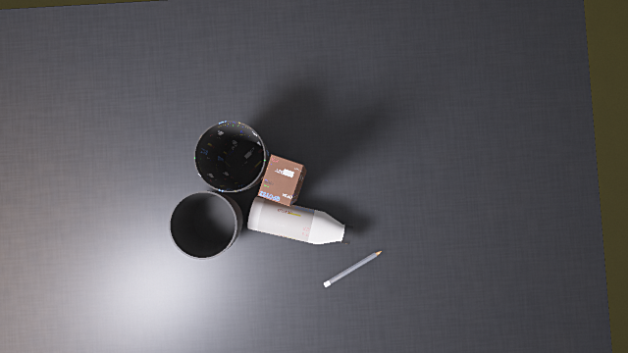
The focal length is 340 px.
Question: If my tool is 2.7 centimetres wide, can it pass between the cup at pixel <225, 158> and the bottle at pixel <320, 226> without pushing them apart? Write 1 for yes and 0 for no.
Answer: 0

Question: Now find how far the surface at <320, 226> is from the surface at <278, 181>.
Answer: 13.3 centimetres

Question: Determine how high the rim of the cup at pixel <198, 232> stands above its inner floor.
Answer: 7.2 centimetres

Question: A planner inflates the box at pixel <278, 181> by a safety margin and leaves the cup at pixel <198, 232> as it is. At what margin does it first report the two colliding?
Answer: 5.1 centimetres

